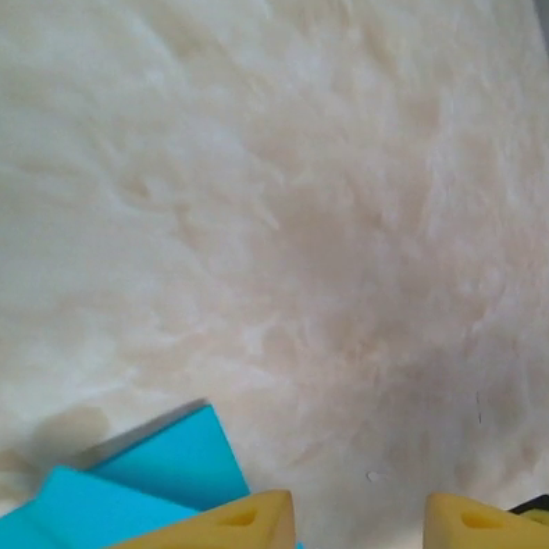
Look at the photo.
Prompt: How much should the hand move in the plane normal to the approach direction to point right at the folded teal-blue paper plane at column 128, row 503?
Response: 3.0 inches to the left / 2.5 inches down

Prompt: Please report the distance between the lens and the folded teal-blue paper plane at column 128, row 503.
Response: 7.1 inches

